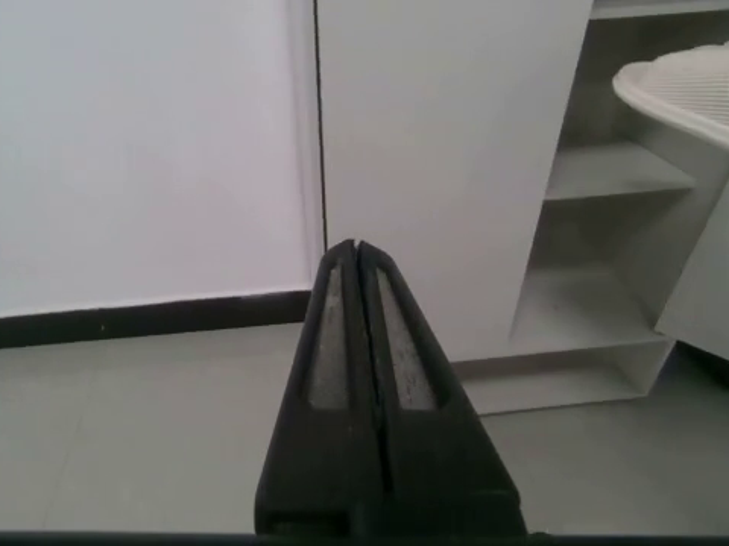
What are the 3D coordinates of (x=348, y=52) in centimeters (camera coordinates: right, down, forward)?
(-1.1, -14.5, 32.5)

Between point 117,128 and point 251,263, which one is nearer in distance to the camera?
point 117,128

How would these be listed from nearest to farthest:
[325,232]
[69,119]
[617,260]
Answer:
[325,232]
[69,119]
[617,260]

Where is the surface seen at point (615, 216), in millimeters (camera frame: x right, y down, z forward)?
(297, -68, 617)

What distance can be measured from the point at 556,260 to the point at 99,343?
0.618 metres

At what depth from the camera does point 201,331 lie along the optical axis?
0.669 meters

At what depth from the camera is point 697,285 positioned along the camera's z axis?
508 millimetres

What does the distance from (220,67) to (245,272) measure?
254 mm

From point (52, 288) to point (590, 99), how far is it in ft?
2.307

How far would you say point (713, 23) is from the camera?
471mm

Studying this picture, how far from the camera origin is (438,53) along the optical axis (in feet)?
1.111

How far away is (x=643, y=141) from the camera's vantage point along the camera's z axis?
0.566 metres

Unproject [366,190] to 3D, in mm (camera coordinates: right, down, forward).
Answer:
(0, -65, 386)

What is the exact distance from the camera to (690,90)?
0.897 ft

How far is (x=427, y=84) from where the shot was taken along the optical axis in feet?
1.145

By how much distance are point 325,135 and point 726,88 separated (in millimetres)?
226

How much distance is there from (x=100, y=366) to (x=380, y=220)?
45.4cm

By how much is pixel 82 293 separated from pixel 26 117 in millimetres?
229

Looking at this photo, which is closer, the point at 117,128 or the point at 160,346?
the point at 117,128

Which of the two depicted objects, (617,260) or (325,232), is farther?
(617,260)

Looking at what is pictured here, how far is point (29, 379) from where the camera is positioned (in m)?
0.602

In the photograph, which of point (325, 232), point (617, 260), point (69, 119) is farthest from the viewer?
point (617, 260)

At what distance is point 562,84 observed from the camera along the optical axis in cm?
37.1
